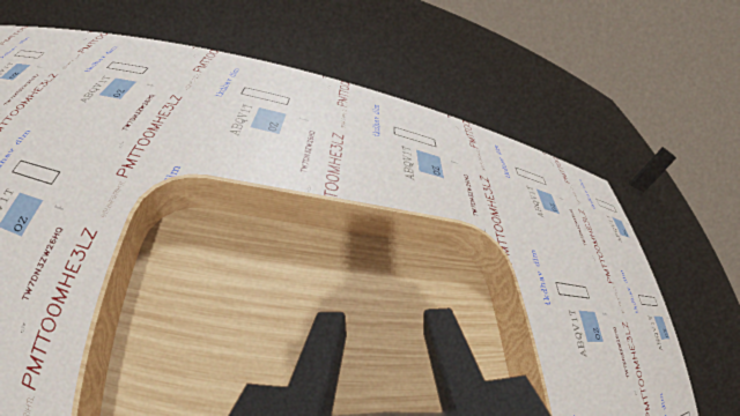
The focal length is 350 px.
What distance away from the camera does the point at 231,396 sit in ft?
0.54

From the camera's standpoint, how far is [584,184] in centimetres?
48.6

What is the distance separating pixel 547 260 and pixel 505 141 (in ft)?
0.66

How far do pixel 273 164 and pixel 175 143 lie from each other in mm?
89

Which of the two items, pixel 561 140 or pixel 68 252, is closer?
pixel 68 252

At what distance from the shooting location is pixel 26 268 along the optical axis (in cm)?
15.4

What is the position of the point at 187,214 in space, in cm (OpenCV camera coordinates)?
(-12.9, 0.4, 22.8)

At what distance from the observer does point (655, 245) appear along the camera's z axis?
2.02 meters

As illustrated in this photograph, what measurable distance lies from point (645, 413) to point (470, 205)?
0.982 ft

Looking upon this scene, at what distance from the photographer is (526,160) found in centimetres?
45.7

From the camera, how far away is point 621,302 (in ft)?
1.10

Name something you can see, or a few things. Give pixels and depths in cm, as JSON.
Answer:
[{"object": "tray", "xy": [260, 287], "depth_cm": 21.5}]

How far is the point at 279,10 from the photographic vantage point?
2.26 metres

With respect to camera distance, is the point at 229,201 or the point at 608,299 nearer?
the point at 229,201

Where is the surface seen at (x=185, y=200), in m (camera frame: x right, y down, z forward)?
(-0.128, -0.005, 0.224)

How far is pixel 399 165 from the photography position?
34.7 cm

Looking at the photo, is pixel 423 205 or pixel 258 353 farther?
pixel 423 205

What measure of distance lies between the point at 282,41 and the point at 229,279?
2.07 m
